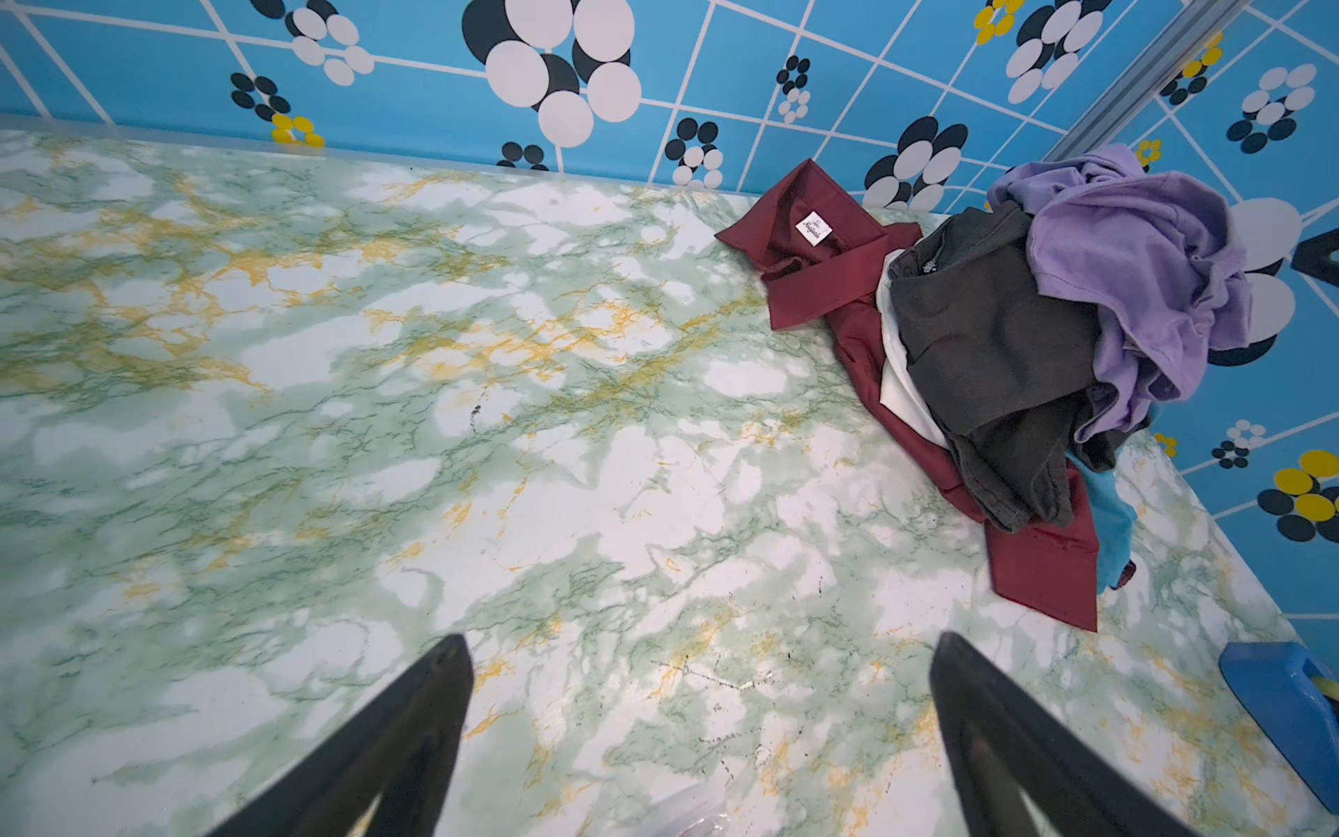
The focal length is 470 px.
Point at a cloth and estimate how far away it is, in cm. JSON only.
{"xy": [1137, 245], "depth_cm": 37.0}
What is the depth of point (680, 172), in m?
0.578
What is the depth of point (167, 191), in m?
0.350
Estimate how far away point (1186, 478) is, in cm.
61.9
